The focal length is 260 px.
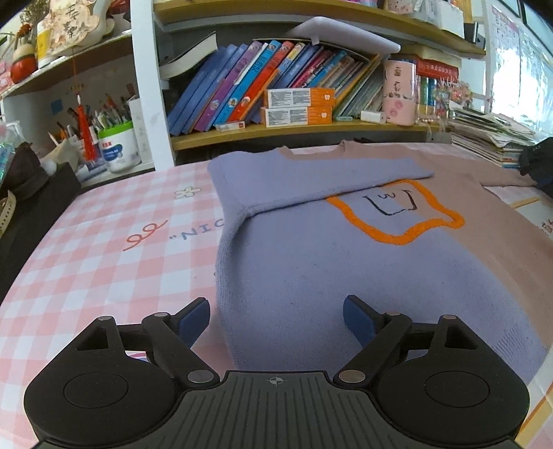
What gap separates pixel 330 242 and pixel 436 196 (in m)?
0.180

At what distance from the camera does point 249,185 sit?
303 millimetres

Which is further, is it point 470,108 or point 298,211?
point 470,108

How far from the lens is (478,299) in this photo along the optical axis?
0.473 ft

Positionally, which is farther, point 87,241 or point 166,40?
point 166,40

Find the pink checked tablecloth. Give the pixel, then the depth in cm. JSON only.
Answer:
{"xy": [104, 242], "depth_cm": 25.3}

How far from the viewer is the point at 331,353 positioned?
0.134 meters

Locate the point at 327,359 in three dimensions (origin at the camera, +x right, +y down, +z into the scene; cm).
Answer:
(2.8, 6.8, 13.2)

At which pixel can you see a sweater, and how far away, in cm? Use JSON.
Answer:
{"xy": [311, 249], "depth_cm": 21.3}

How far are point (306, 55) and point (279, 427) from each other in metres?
0.622

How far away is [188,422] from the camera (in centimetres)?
4.2

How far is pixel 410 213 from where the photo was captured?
0.802 feet

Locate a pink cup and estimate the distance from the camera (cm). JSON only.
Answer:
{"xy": [400, 90], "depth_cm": 48.5}

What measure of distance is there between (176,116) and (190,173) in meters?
0.178

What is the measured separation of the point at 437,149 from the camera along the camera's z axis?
0.510m

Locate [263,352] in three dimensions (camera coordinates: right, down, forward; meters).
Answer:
(-0.008, 0.065, 0.137)

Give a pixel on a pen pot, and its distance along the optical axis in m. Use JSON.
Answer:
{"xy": [116, 145], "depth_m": 0.440}

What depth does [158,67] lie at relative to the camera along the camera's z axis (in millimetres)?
347

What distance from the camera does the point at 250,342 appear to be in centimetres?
14.2

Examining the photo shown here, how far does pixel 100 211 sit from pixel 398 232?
1.301ft

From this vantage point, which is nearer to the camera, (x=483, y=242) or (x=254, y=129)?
(x=483, y=242)
